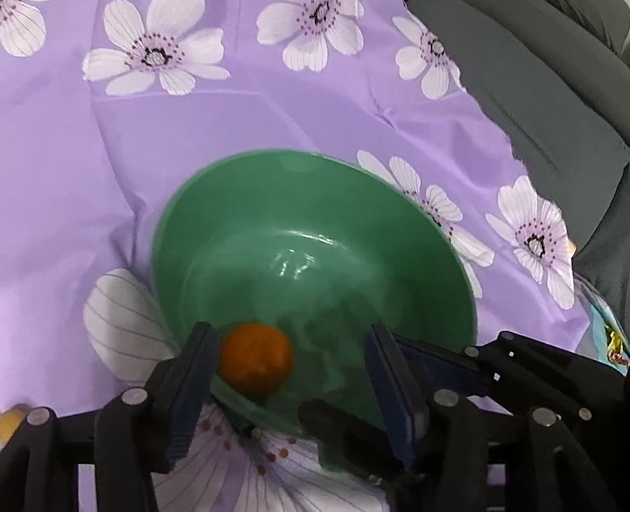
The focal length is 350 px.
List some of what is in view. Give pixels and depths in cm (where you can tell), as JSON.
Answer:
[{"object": "small yellow fruit", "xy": [12, 424]}, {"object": "orange", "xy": [256, 364], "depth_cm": 18.2}, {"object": "grey sofa", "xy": [563, 63], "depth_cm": 57.8}, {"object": "green bowl", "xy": [406, 237], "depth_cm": 27.4}, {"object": "purple flowered tablecloth", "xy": [70, 142], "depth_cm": 26.5}]

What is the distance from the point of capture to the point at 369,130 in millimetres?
556

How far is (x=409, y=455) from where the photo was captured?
0.070 metres

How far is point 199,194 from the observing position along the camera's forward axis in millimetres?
210

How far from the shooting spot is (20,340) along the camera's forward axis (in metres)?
0.149

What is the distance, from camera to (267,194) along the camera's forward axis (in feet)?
0.861

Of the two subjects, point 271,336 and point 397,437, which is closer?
point 397,437

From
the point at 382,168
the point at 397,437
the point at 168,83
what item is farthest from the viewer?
the point at 382,168

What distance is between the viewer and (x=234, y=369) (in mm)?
180

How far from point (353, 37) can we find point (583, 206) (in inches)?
23.12

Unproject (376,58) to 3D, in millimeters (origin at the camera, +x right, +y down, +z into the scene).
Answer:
(131, -403, 615)

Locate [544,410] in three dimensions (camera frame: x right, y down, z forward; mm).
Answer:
(61, 41, 69)

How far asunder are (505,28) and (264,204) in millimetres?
828

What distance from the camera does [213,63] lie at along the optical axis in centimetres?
49.3

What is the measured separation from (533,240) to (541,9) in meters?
0.646

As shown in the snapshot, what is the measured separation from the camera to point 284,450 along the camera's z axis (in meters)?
0.190

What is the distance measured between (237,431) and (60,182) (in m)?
0.251

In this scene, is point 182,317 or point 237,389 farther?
point 182,317
